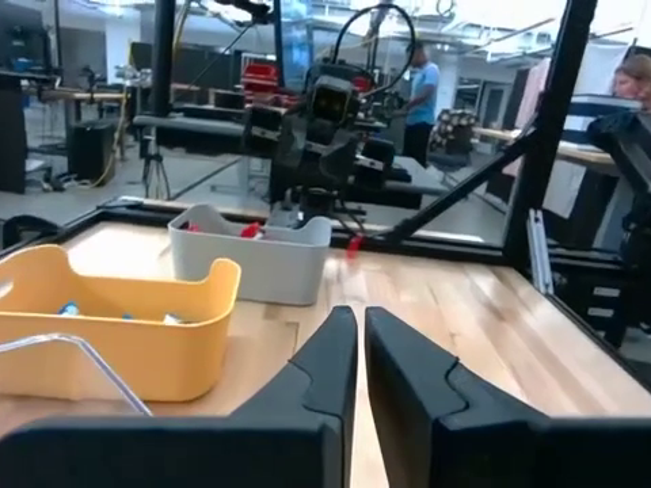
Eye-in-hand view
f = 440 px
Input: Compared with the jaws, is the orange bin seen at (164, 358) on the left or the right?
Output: That's left.
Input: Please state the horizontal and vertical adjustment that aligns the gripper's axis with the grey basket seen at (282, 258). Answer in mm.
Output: Shift 56 mm to the left and 130 mm down.
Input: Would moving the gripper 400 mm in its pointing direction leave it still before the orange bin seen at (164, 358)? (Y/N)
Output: N
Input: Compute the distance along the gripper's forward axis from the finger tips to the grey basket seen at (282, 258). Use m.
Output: About 0.379 m along the axis.
